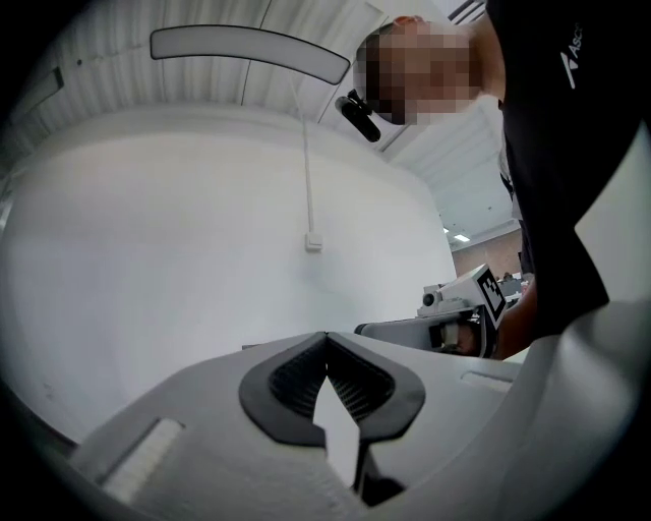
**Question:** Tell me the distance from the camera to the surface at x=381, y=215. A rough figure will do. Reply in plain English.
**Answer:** The camera is 1.22 m from the surface at x=381, y=215.

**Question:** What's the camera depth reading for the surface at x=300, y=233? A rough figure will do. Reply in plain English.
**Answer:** Roughly 0.83 m from the viewpoint.

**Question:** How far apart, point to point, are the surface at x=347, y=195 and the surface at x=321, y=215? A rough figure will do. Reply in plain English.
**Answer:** Roughly 0.31 m.

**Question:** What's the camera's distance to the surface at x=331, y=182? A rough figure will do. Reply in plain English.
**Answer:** It's roughly 1.05 m from the lens.

